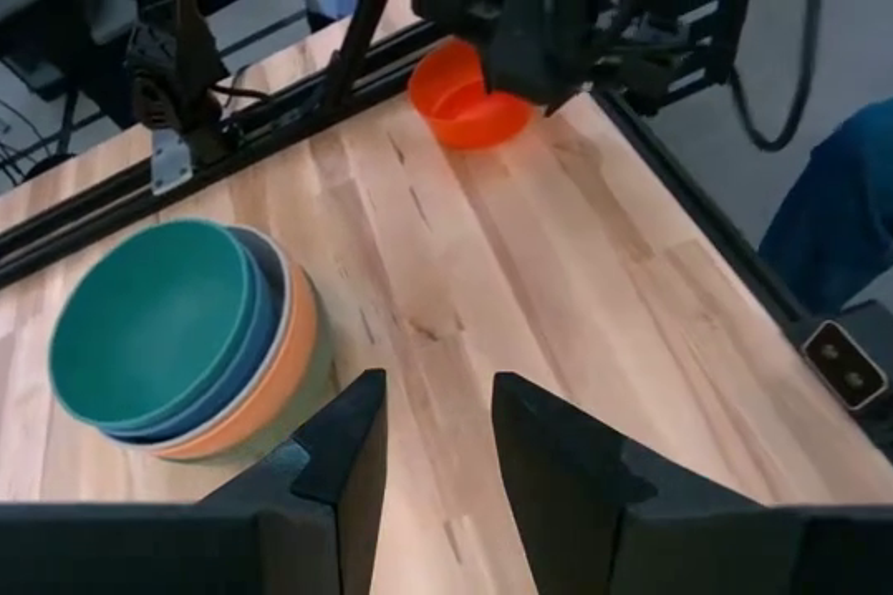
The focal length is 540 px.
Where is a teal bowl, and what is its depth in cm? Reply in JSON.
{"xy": [153, 322], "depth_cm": 39.3}
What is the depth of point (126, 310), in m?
0.391
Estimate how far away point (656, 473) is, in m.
0.065
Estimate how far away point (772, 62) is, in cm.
143.7
